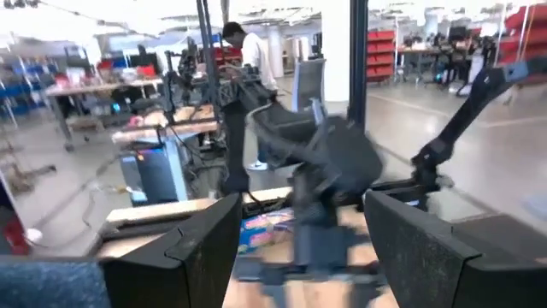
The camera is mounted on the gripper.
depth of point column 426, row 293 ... 3 inches
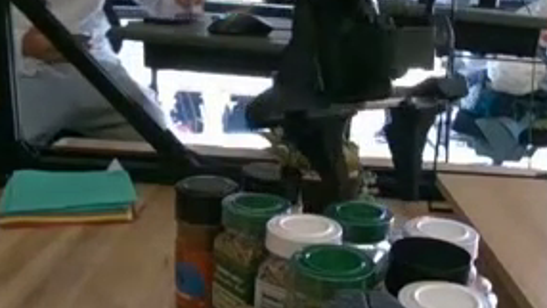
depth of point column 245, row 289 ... 15 inches
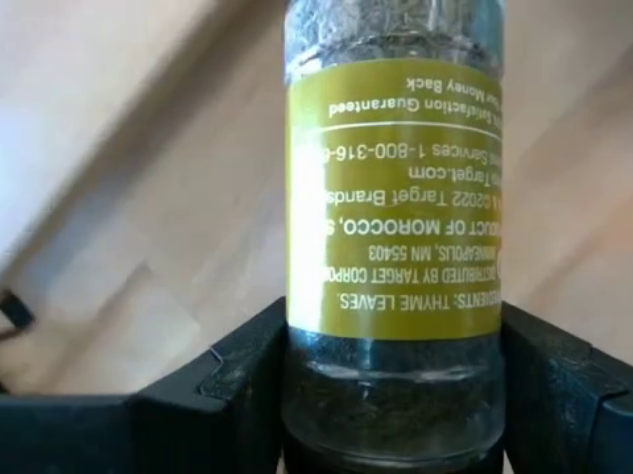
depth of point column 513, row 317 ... 3 inches
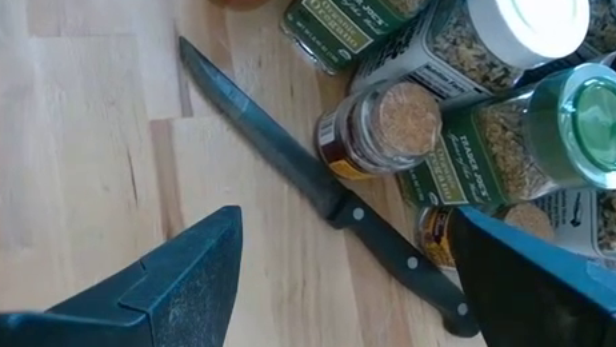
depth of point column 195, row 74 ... 8 inches
